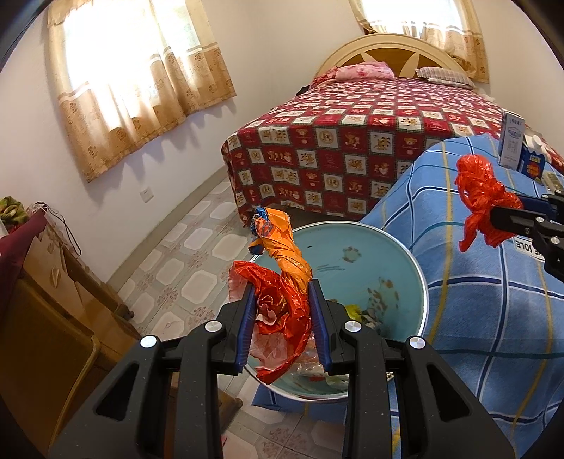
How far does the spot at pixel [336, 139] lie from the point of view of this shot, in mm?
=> ~710 millimetres
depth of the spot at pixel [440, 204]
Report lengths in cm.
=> ~24.1 centimetres
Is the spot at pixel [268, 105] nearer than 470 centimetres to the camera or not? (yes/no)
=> yes
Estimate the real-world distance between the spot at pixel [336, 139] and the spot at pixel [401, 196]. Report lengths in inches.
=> ~18.0 inches
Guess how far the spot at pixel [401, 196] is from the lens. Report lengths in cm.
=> ~33.9 centimetres
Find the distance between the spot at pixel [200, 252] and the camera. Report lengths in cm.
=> ~127.2 centimetres
